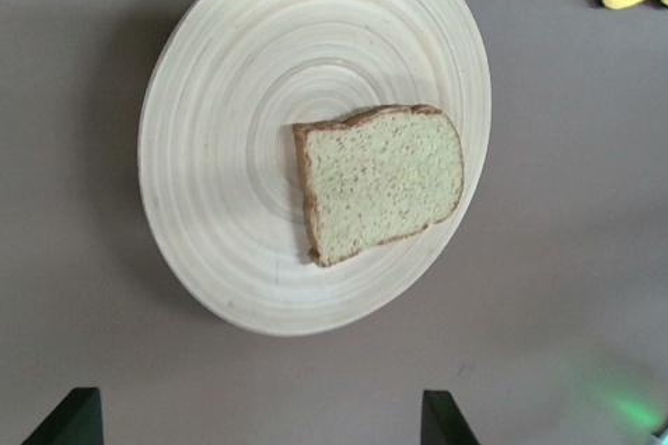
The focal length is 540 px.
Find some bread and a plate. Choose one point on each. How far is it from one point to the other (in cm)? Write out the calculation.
Bread: pixel (380, 172), depth ≈ 43.8 cm
Plate: pixel (334, 25), depth ≈ 39.2 cm
Difference across the image ≈ 11.0 cm
Depth difference = 43.8 - 39.2 = 4.6 cm
Straight-line distance = √(difference across the image² + depth difference²) = √(11.0² + 4.6²) = 11.9 cm
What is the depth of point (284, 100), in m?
0.40
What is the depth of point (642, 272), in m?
0.78
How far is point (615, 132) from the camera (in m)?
0.63
